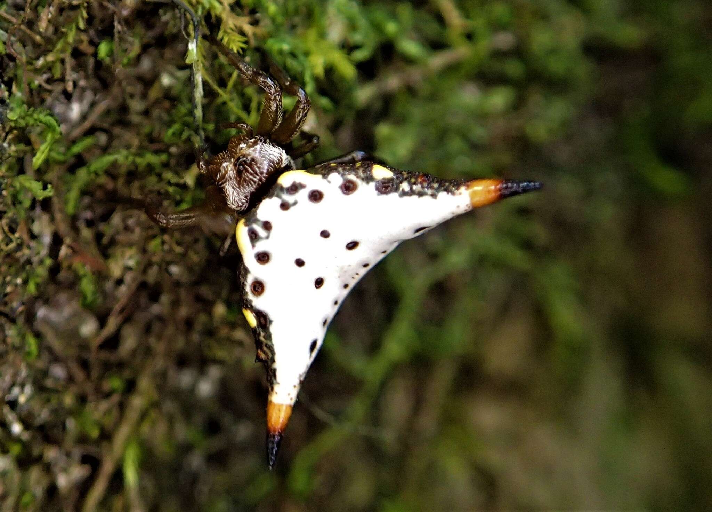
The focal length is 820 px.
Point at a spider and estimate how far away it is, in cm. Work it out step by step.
Location: (309, 228)
Edge pixels: (270, 467), (305, 93)
Apparent size = sqrt((305 - 270)^2 + (467 - 93)^2) = 376 px
Actual size: about 1.4 cm
Distance = focal length * actual size / apparent size = 820 * 1.4 / 376 = 3.1 cm
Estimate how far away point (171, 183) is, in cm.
3.3
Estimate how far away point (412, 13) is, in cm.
4.1
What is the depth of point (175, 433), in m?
0.038
